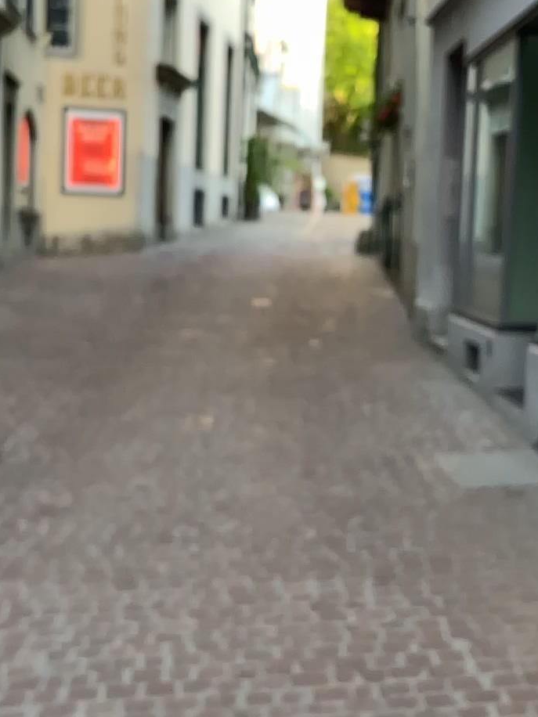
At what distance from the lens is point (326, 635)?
4.07 meters

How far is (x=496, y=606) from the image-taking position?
168 inches

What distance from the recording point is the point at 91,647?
4.06m

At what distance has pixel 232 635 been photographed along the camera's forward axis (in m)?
4.11
